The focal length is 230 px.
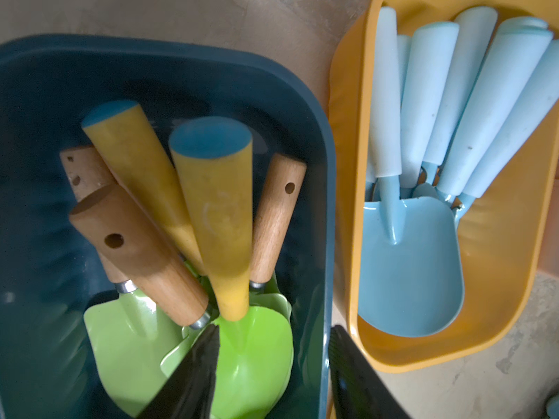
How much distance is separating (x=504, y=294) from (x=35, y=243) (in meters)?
0.321

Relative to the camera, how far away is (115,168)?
0.350 feet

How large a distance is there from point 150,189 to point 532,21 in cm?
23.3

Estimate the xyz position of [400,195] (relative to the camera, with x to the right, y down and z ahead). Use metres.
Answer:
(0.091, -0.010, 0.176)

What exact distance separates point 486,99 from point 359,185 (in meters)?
0.108

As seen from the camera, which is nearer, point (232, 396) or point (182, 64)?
point (182, 64)

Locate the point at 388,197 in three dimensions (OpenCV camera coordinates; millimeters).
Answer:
(74, -8, 161)

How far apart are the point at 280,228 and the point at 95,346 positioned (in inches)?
5.86

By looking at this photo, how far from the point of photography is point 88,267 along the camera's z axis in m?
0.157

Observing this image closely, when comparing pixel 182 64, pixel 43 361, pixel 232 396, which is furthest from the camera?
pixel 232 396

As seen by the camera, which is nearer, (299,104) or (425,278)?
(299,104)

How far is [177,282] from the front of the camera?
4.74 inches

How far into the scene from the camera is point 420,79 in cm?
15.6

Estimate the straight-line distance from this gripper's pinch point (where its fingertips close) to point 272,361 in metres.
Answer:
0.085

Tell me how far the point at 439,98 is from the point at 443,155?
1.61 inches

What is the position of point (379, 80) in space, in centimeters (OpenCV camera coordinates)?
(6.5, -7.9, 15.0)

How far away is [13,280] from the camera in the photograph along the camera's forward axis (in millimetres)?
109

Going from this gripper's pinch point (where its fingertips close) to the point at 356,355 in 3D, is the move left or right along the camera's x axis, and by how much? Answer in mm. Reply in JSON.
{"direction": "right", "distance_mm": 25}

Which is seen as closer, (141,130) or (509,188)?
(141,130)

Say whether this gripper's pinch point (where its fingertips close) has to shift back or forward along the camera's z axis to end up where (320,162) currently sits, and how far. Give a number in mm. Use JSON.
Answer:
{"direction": "forward", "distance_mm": 30}

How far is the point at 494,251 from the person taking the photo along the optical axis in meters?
0.202

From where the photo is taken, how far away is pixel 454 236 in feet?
0.471

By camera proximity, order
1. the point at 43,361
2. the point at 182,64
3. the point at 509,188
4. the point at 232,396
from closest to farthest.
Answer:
the point at 182,64 < the point at 43,361 < the point at 232,396 < the point at 509,188

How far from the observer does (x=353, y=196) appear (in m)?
0.132

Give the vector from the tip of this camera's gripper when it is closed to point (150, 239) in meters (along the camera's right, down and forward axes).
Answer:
(-0.059, -0.035, 0.011)

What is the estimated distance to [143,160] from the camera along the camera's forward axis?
0.352 ft

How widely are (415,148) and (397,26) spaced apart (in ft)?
0.256
